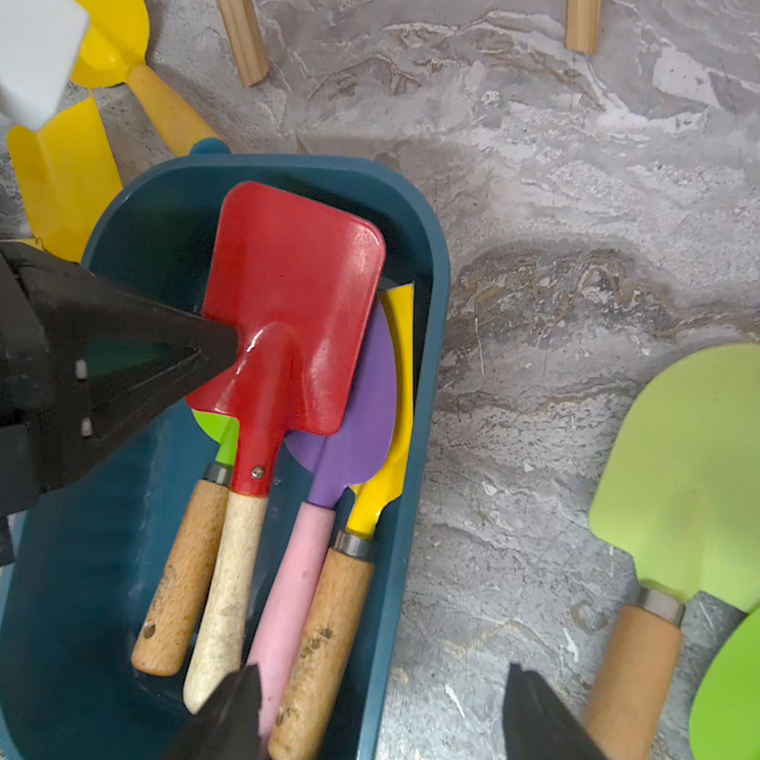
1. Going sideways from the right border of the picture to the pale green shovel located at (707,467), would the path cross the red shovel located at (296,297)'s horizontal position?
no
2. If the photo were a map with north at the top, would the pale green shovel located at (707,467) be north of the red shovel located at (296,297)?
no
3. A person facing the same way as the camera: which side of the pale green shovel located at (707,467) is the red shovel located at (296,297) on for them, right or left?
left
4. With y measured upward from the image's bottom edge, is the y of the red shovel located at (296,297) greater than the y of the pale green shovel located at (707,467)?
yes
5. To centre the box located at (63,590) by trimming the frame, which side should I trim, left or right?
right
